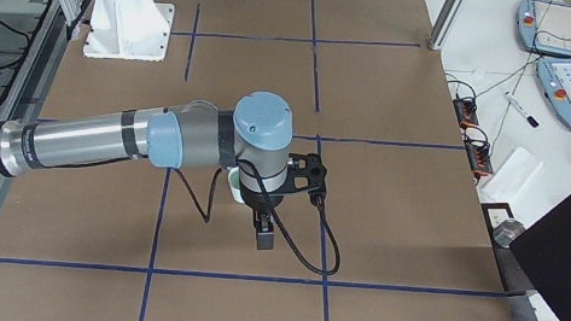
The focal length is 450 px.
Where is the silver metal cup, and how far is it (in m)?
(505, 232), 1.083 m
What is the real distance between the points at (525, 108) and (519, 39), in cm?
32.7
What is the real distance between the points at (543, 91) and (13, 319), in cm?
166.0
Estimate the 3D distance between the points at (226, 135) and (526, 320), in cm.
91.8
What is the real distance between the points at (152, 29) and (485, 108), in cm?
110.9
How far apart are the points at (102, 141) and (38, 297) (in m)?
0.491
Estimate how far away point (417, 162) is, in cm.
119.0
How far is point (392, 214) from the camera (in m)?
1.107
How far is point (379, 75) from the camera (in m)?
1.378
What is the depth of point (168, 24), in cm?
148.0
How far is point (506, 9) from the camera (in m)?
1.720
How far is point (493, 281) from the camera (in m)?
1.006
